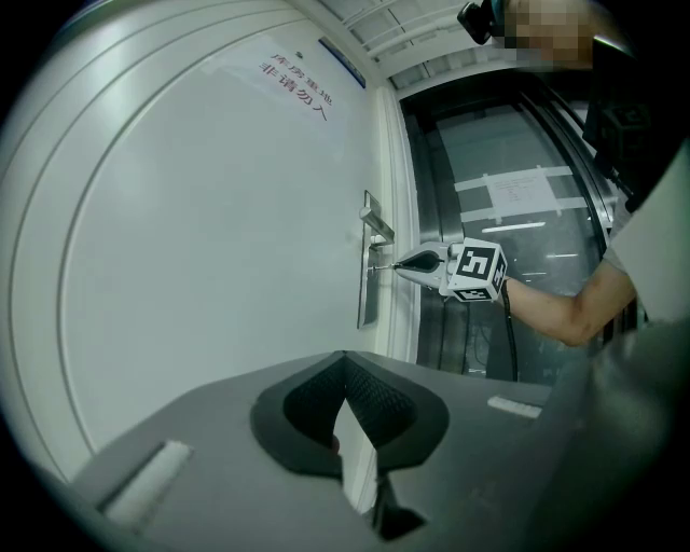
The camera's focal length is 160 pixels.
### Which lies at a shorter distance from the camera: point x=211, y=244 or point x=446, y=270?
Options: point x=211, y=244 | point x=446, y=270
point x=211, y=244

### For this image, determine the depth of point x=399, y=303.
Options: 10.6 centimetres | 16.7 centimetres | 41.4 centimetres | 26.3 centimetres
41.4 centimetres

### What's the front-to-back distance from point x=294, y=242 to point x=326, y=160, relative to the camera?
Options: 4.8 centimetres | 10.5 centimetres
4.8 centimetres

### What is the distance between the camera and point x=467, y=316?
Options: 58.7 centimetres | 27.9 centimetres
58.7 centimetres

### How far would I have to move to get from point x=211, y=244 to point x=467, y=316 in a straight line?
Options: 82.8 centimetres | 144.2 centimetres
82.8 centimetres

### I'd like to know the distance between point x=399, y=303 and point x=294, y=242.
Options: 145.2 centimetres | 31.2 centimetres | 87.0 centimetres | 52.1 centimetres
31.2 centimetres

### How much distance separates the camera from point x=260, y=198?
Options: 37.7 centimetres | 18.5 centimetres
18.5 centimetres

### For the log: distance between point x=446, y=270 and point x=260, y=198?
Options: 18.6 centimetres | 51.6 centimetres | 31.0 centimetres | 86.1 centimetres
31.0 centimetres

